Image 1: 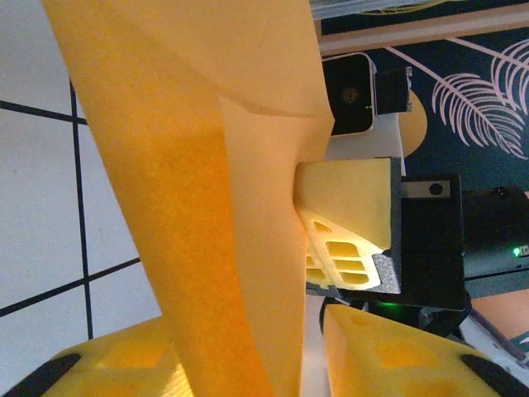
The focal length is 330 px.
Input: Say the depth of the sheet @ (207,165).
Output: 5.0 centimetres
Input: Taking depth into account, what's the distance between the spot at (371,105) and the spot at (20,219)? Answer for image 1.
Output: 19.1 centimetres
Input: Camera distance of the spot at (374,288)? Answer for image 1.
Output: 13.1 centimetres
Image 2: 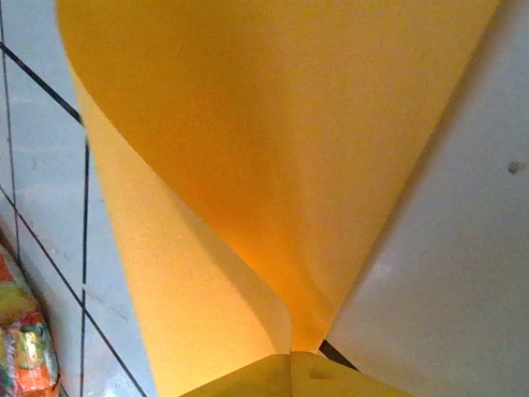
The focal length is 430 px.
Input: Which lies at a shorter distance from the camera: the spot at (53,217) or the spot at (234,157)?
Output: the spot at (234,157)
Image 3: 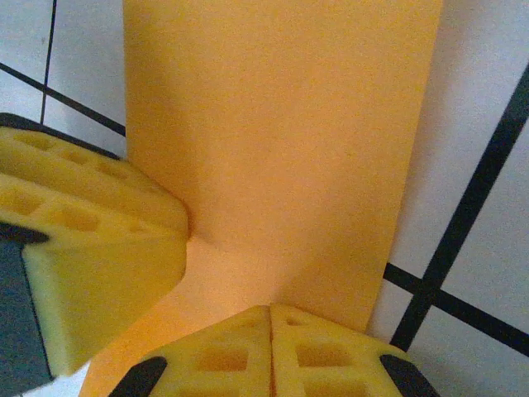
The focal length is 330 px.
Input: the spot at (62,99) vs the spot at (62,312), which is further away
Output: the spot at (62,99)
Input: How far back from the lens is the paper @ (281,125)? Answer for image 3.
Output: 8.4 centimetres
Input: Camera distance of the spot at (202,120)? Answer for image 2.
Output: 10.8 centimetres
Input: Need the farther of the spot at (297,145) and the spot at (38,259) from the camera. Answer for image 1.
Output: the spot at (38,259)
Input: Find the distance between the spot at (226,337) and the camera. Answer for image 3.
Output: 7.1 centimetres
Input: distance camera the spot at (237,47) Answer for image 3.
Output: 8.9 centimetres
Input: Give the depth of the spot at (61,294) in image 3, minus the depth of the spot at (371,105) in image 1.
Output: -10.6 centimetres
